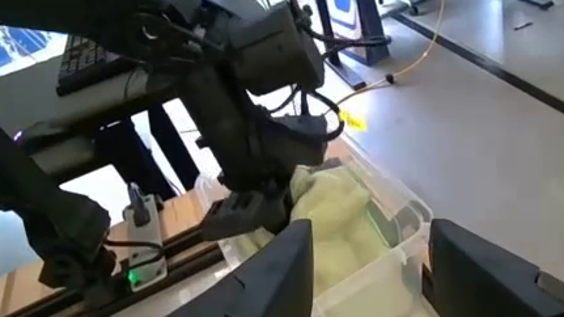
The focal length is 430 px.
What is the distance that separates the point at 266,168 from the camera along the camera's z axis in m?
0.395

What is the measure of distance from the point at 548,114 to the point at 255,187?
1994mm

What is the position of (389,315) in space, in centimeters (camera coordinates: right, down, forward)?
(11.9, 17.4, 45.8)

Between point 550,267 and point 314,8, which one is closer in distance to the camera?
point 550,267

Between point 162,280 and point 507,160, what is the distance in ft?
5.373

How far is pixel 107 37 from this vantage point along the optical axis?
1.128 ft

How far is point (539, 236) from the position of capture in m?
1.453

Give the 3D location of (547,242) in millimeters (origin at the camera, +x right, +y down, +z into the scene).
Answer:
(961, 306, 1423)

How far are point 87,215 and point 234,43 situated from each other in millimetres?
312

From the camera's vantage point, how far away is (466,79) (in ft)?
7.466

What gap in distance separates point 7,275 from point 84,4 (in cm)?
57.4

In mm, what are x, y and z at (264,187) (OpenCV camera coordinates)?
(-14, 27, 398)

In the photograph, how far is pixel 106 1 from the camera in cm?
32.5

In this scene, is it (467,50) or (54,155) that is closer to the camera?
(54,155)

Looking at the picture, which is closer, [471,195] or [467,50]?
[471,195]

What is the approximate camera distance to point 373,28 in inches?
100.66

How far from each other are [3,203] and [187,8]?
31.6 centimetres

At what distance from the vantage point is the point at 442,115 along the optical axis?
2.093 m

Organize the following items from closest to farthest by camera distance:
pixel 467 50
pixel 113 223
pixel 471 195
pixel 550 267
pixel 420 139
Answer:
pixel 113 223
pixel 550 267
pixel 471 195
pixel 420 139
pixel 467 50

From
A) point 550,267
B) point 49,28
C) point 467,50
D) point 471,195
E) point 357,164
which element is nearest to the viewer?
point 49,28

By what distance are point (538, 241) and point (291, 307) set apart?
5.492 ft

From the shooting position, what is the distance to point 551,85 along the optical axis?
2.020 m

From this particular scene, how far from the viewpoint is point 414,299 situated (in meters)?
0.475
